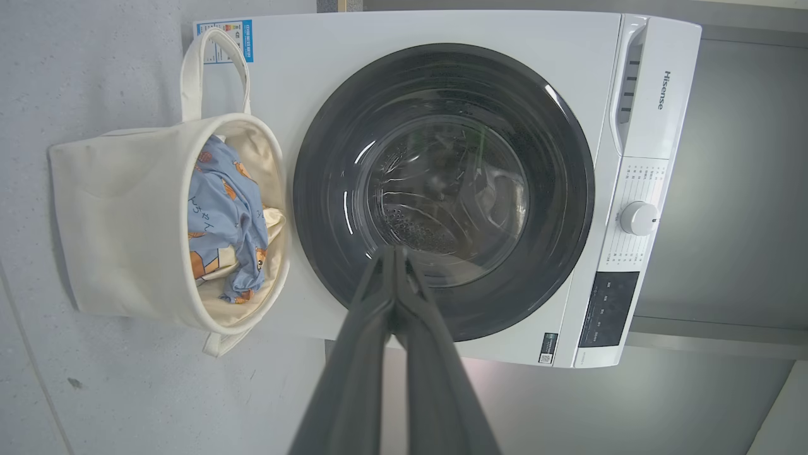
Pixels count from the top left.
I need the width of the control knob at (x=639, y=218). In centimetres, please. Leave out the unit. 5.9
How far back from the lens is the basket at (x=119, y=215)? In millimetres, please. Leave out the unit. 330
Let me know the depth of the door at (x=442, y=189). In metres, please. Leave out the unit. 0.564
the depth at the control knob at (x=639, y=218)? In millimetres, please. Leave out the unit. 506
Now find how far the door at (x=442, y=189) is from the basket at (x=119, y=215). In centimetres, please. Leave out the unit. 45.0
